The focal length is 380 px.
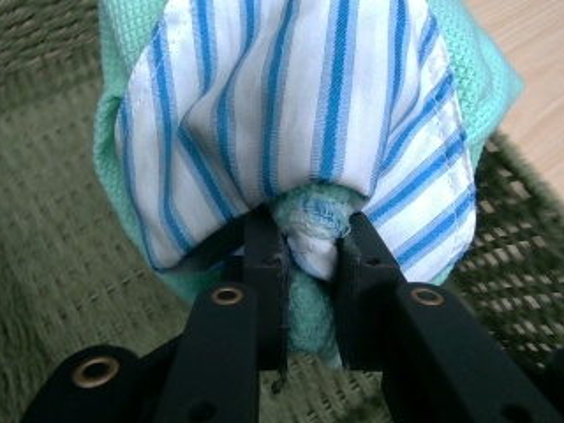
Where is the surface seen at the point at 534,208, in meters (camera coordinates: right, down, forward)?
(0.114, -0.001, 0.175)

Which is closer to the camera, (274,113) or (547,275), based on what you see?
(274,113)

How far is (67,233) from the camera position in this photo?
0.254m

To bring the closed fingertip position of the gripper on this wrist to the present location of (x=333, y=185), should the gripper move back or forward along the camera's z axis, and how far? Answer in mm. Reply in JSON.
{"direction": "back", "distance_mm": 28}

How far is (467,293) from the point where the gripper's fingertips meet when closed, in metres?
0.198

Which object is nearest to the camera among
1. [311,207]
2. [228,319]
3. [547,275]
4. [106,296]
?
[228,319]

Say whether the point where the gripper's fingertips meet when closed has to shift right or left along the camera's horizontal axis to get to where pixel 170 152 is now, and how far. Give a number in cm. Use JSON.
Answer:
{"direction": "left", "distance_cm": 3.4}

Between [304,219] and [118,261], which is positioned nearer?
[304,219]

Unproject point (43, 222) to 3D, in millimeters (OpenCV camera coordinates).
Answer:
(-164, 8, 255)

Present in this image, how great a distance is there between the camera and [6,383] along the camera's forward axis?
18.9 centimetres

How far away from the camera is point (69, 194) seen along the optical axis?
0.263m

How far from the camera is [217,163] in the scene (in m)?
0.091

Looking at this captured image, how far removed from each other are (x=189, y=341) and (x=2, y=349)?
0.201 m

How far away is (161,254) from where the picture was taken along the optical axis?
103 mm

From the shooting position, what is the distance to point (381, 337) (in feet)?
0.259

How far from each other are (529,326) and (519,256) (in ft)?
0.167

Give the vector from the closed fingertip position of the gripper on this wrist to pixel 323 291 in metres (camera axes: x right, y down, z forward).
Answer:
(0.004, 0.011, -0.023)

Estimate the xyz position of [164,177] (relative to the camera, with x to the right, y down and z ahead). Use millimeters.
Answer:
(-30, -9, 96)

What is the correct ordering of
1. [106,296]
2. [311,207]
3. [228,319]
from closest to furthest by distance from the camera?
1. [228,319]
2. [311,207]
3. [106,296]

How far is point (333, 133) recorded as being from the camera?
0.079 m

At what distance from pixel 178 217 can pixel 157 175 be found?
0.039 ft

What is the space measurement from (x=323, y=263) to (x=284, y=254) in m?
0.011

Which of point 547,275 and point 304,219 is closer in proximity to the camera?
point 304,219

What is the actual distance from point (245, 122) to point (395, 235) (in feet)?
0.154

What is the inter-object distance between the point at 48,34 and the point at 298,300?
303 millimetres

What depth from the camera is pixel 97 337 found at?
23.5 centimetres

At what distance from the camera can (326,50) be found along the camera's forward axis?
78 mm
